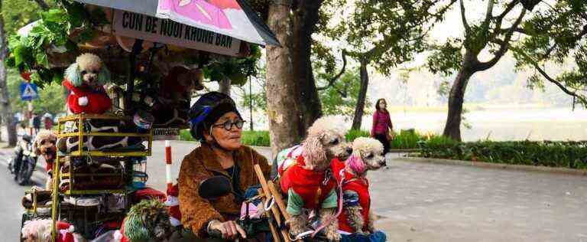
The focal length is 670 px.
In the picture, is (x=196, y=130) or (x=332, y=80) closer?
(x=196, y=130)

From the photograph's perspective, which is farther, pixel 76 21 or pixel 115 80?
pixel 115 80

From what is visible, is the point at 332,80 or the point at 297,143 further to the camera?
the point at 332,80

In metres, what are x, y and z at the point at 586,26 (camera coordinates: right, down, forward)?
(7.05, -2.27, 16.05)

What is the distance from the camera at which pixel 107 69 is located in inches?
207

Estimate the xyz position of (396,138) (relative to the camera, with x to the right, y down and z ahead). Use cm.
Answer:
(393, 69, 2550)

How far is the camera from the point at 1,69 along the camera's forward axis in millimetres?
33812

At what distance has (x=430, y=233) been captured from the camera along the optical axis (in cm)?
855

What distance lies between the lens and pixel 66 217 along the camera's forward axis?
5492 millimetres

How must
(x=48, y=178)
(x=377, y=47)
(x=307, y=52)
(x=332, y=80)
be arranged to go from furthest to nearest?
1. (x=332, y=80)
2. (x=377, y=47)
3. (x=307, y=52)
4. (x=48, y=178)

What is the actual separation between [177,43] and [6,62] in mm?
1406

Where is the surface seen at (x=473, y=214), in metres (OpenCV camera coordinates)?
(2.75, 1.43, 10.20)

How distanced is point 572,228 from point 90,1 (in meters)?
7.63

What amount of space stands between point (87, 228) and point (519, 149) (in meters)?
15.1

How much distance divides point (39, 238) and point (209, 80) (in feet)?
6.53

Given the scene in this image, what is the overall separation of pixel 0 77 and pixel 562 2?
87.9ft

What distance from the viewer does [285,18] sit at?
7902mm

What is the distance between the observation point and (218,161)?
13.9 feet

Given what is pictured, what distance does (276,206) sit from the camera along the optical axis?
3750 millimetres

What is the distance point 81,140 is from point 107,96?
57 cm

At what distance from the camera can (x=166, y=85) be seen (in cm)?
568

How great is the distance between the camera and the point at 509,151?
1831 cm

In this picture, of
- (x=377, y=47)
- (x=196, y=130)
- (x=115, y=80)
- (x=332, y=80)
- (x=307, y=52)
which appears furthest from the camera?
(x=332, y=80)
